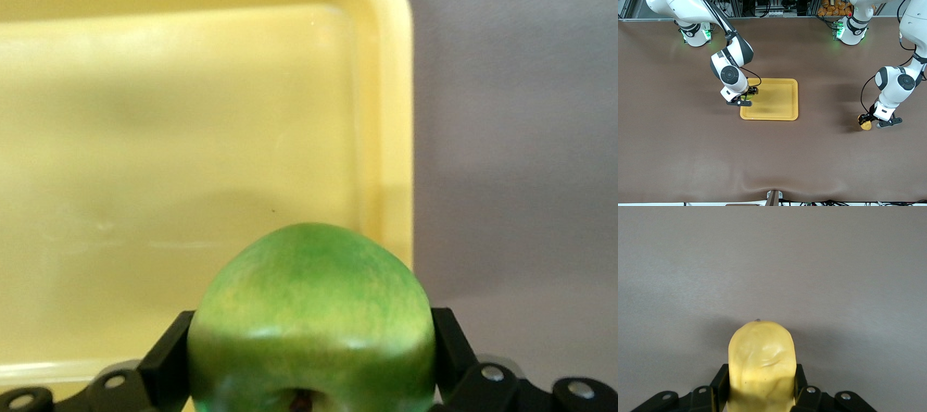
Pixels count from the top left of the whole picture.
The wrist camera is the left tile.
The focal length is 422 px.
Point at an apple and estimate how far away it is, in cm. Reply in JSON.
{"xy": [312, 333], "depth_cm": 11.3}
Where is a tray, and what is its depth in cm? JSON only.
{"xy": [159, 122], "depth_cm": 20.4}
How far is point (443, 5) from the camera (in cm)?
19.4
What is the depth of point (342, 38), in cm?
19.0
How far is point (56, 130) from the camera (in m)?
0.205
